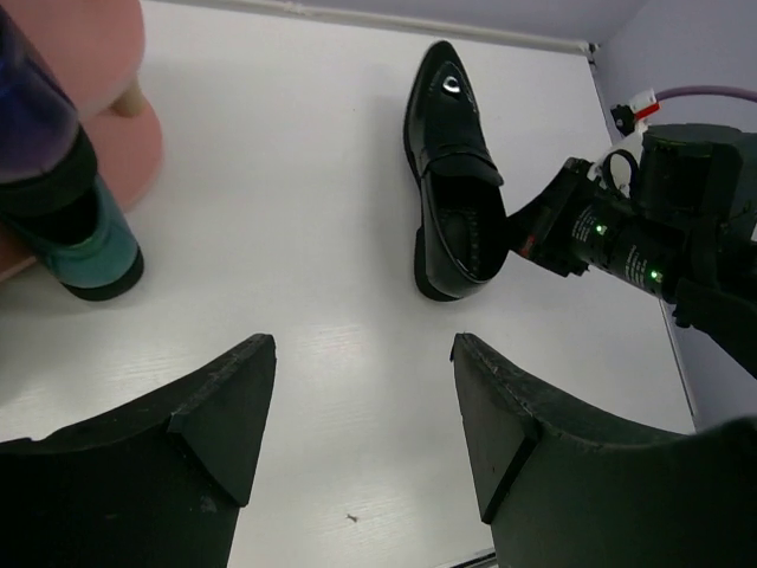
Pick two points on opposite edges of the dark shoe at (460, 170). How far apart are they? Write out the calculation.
Actual size: about 8.7 cm
Opposite edges: (415, 174), (495, 167)
Apparent size = sqrt((495 - 415)^2 + (174 - 167)^2) = 80 px
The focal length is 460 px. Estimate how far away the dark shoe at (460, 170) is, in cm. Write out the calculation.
Distance from the camera = focal length * actual size / apparent size = 460 * 8.7 / 80 = 50.0 cm
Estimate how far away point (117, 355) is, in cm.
44.9
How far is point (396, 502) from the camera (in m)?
0.504
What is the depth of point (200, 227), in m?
0.506
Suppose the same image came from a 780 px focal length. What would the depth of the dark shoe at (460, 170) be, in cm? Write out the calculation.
Distance from the camera = focal length * actual size / apparent size = 780 * 8.7 / 80 = 84.8 cm
